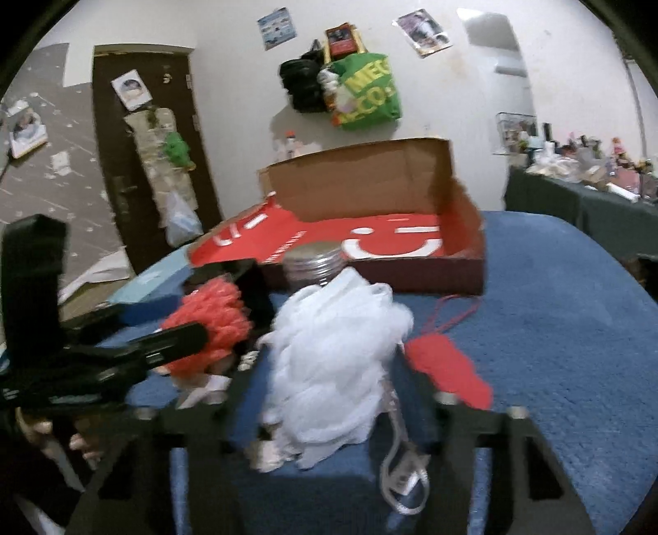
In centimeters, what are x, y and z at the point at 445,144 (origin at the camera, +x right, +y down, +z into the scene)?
(18.6, -22.7, 32.8)

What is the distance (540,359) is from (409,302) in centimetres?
12.4

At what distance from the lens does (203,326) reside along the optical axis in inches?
5.50

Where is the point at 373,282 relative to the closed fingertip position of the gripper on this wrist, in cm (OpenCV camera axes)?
(3.9, -4.0, 9.9)

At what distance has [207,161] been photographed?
1466mm

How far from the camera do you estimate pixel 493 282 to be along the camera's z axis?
213mm

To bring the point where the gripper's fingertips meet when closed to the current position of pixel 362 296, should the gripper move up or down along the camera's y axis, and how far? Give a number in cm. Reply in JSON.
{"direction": "up", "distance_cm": 3.2}

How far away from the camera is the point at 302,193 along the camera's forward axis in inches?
18.83

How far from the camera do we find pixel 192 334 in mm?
132

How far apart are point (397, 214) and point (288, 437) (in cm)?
41.1

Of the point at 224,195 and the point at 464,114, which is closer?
the point at 464,114

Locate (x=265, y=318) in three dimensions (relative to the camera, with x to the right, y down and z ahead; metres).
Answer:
(-0.056, 0.029, 0.217)

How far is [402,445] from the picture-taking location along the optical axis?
10.9 cm

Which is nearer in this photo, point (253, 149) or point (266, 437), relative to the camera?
point (266, 437)

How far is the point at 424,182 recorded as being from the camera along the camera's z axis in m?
0.388

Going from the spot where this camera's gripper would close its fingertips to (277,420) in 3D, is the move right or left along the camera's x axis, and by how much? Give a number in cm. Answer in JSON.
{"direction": "left", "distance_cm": 2.7}

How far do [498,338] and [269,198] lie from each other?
459mm

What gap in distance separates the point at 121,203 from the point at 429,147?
1382 mm

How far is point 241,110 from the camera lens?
3.985 feet

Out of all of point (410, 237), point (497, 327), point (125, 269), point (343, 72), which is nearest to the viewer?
point (497, 327)

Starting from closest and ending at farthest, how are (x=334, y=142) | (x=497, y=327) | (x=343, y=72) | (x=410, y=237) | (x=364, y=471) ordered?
1. (x=364, y=471)
2. (x=497, y=327)
3. (x=410, y=237)
4. (x=343, y=72)
5. (x=334, y=142)

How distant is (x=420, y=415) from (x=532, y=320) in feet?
0.532

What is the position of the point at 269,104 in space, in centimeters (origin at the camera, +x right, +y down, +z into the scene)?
(-35.0, -104.9, 115.6)

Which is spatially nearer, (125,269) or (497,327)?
(497,327)

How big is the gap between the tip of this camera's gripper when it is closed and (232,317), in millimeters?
70

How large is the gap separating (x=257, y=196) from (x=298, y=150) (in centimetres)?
44.6

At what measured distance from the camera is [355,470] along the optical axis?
0.335 feet
